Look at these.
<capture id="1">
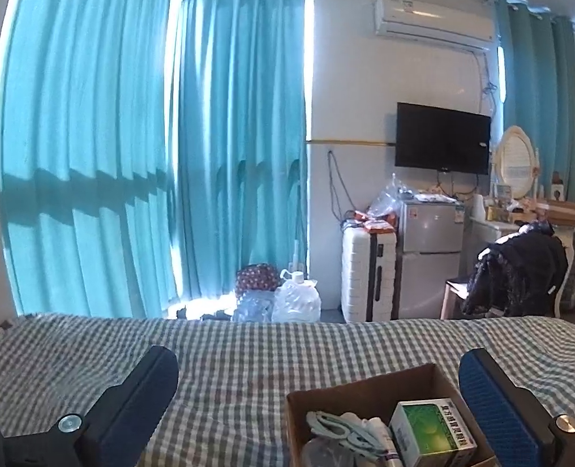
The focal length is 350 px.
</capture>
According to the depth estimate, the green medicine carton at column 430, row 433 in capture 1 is 1 foot from the camera.
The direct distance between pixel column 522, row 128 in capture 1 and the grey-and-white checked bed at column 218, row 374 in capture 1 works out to 9 feet.
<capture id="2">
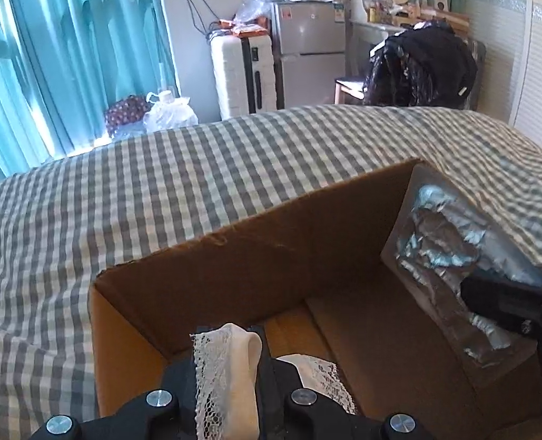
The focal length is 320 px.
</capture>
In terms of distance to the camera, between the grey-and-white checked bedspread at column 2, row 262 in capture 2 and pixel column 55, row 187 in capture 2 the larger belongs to pixel column 55, row 187 in capture 2.
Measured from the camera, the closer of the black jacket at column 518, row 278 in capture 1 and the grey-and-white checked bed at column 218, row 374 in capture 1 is the grey-and-white checked bed.
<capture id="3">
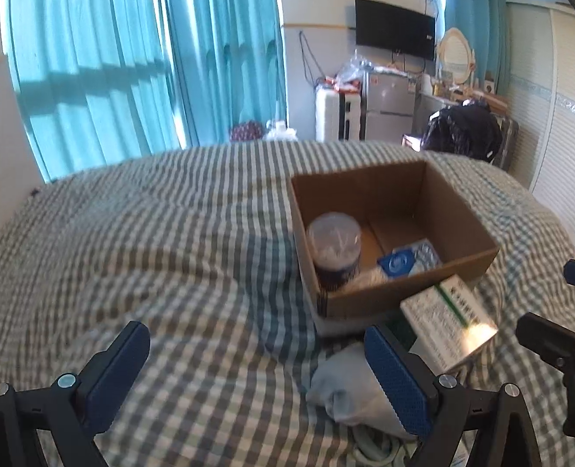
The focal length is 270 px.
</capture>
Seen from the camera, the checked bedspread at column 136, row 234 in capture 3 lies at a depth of 1 foot.
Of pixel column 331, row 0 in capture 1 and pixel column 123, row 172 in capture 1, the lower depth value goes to pixel column 123, row 172 in capture 1.
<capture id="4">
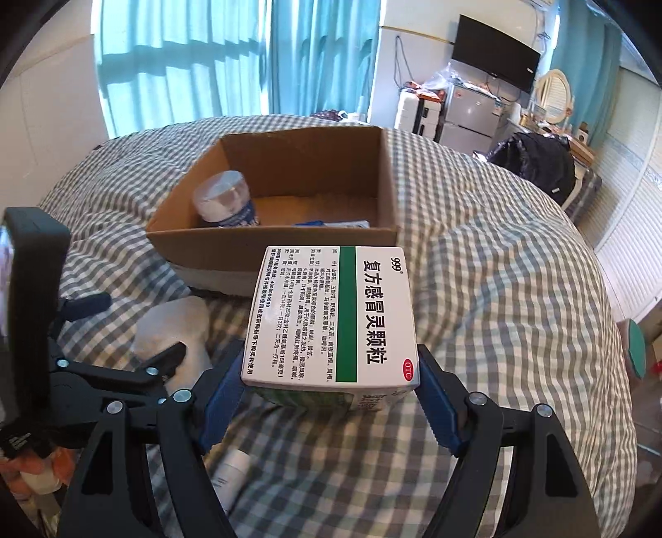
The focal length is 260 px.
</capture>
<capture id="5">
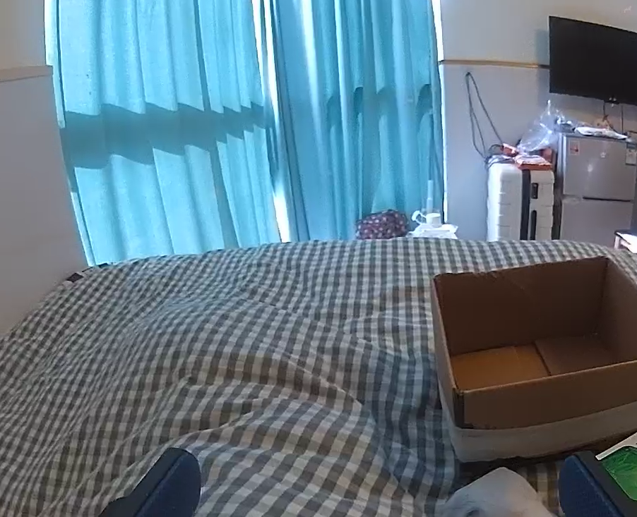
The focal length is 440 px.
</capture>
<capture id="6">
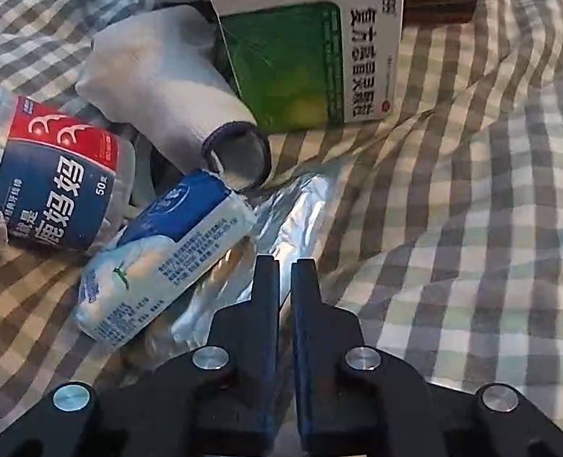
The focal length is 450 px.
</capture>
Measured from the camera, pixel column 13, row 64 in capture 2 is 4 feet away.
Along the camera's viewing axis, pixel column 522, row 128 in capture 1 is 7 feet out.
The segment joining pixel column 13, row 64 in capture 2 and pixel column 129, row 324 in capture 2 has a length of 7 feet.
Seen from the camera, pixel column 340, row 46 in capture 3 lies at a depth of 6 feet.
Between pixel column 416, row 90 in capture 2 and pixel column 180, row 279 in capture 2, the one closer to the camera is pixel column 180, row 279 in capture 2.
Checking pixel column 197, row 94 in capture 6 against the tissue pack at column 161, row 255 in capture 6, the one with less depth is the tissue pack at column 161, row 255 in capture 6.
